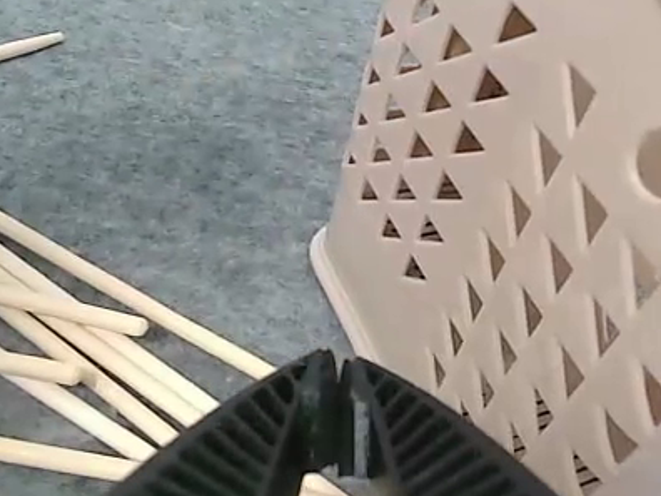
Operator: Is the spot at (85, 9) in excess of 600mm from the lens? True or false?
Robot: False.
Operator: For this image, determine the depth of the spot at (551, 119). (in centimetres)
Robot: Approximately 14.3cm.
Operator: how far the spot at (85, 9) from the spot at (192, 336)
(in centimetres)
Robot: Best guess: 18.0cm.
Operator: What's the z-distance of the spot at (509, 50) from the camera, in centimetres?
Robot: 15.1cm.
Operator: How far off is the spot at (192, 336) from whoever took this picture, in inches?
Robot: 9.1in, roughly.
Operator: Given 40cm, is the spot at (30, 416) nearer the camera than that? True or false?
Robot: True.
